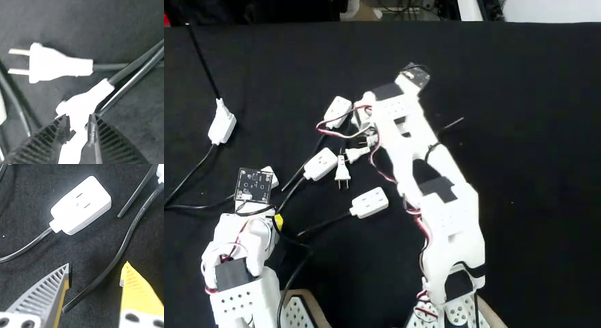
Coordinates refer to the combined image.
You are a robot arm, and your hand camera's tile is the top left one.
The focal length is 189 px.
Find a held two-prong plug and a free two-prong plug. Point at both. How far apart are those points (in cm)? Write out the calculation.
Held two-prong plug: pixel (79, 107), depth ≈ 13.0 cm
Free two-prong plug: pixel (51, 64), depth ≈ 12.3 cm
Offset across the image ≈ 3.3 cm
Depth offset = 13.0 − 12.3 = 0.7 cm
Total distance = √(offset across the image² + depth offset²) = √(3.3² + 0.7²) = 3.4 cm
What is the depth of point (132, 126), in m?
0.14
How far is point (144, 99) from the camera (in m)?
0.13
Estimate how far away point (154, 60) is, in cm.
11.5
